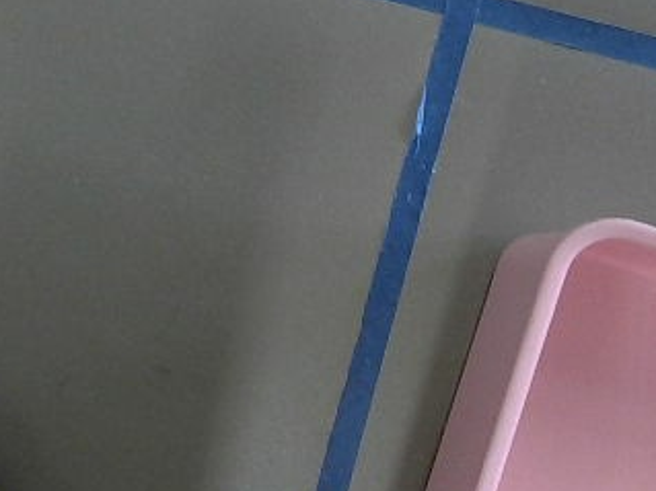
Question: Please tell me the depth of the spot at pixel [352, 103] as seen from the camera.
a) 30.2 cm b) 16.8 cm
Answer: a

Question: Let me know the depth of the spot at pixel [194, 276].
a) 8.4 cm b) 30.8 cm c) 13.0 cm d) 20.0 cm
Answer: b

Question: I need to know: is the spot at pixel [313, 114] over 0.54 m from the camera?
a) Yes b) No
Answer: b

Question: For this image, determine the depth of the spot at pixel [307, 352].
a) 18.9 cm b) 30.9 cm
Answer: b

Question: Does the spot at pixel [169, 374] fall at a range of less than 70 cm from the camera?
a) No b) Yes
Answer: b

